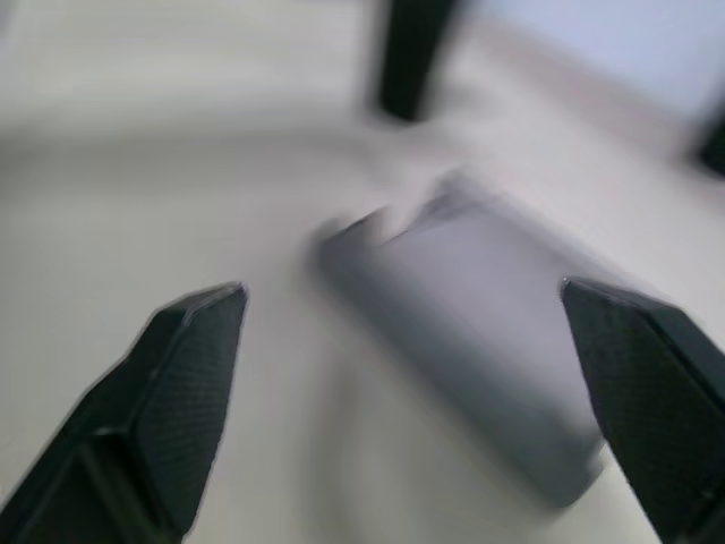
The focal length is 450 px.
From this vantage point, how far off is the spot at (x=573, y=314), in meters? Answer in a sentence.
The estimated depth of the spot at (x=573, y=314) from the camera is 0.096 m.
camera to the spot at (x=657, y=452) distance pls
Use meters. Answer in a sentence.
In camera coordinates, the spot at (x=657, y=452) has a depth of 0.068 m.
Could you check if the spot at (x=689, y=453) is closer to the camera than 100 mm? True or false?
true
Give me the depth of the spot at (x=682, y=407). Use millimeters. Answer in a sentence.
The distance between the lens and the spot at (x=682, y=407) is 62 mm.
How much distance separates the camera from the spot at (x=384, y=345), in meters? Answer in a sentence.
The range from the camera to the spot at (x=384, y=345) is 0.205 m.
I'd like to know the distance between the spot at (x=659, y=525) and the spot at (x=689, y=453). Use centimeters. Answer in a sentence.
The segment joining the spot at (x=659, y=525) and the spot at (x=689, y=453) has a length of 1.4 cm.
